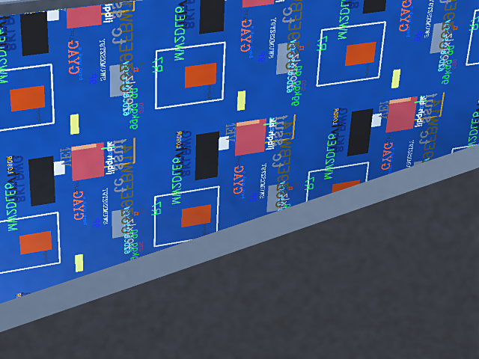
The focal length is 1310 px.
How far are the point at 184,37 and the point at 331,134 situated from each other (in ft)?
0.492

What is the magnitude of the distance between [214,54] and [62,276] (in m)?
0.202

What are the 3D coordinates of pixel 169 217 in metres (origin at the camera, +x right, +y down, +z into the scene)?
(-0.051, 0.028, 0.951)

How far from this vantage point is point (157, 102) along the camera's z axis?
892mm

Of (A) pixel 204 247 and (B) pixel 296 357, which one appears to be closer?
(A) pixel 204 247

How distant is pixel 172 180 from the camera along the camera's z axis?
3.062ft

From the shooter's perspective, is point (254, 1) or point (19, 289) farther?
point (19, 289)

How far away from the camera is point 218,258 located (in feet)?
2.286

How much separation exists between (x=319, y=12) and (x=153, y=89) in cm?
12.5

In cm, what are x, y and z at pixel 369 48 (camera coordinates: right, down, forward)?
(9.2, -9.3, 92.6)

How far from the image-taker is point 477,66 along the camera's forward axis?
38.12 inches

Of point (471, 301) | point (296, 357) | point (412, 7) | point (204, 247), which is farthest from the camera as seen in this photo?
point (412, 7)

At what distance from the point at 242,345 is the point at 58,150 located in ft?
0.725

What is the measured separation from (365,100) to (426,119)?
0.058m

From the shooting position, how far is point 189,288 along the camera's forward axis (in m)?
0.696

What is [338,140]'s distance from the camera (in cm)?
96.3

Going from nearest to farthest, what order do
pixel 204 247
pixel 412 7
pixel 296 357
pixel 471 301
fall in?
pixel 204 247
pixel 296 357
pixel 471 301
pixel 412 7

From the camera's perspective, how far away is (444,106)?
97.9 centimetres

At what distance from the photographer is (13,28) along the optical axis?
82.5 cm

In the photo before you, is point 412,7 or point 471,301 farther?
point 412,7

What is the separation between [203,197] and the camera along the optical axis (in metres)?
0.951

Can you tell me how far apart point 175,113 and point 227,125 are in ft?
0.136

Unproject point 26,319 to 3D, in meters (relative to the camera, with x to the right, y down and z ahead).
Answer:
(-0.106, 0.070, 0.648)
